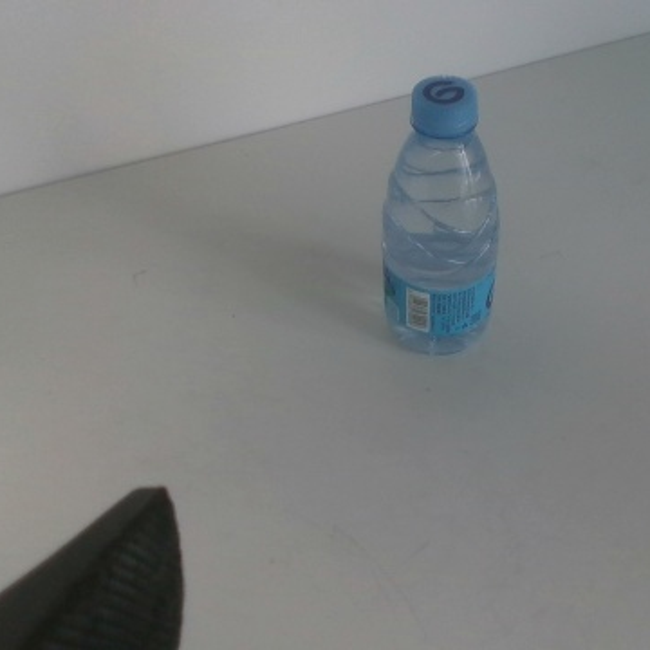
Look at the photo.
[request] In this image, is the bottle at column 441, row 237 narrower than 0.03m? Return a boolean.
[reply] false
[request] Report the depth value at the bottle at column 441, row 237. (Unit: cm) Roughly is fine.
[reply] It's about 41cm away.
